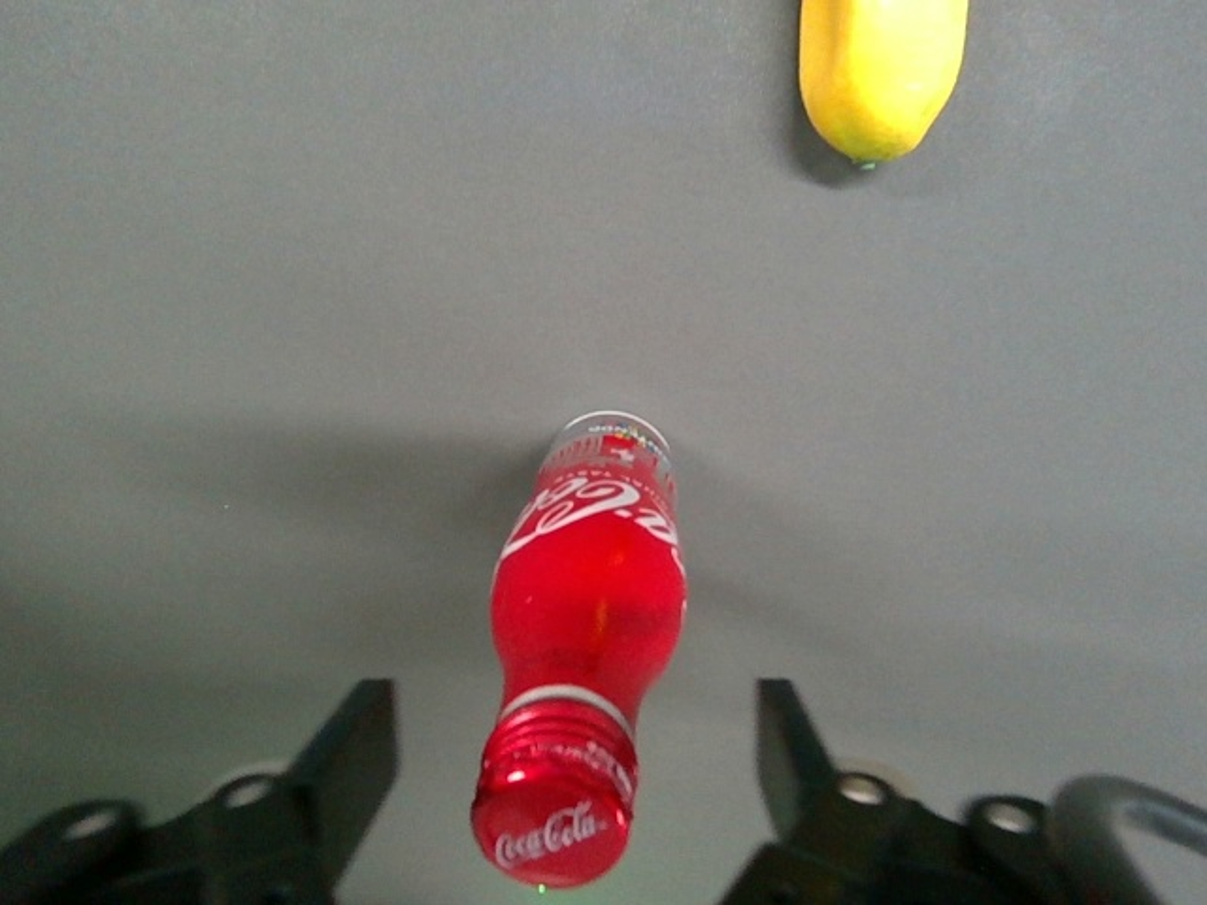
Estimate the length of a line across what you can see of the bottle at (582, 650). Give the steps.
Real span ≈ 4.1 cm
Edge pixels: (492, 630), (665, 669)
Span in the image = sqrt((665 - 492)^2 + (669 - 630)^2) = 177 px
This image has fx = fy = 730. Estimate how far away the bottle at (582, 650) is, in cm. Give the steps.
Distance = focal length * real span / span in the image = 730 * 4.1 / 177 = 16.9 cm
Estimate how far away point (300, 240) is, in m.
0.273
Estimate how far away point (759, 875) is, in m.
0.076
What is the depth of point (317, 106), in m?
0.259
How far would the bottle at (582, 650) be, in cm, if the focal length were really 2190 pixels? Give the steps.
Distance = focal length * real span / span in the image = 2190 * 4.1 / 177 = 50.7 cm
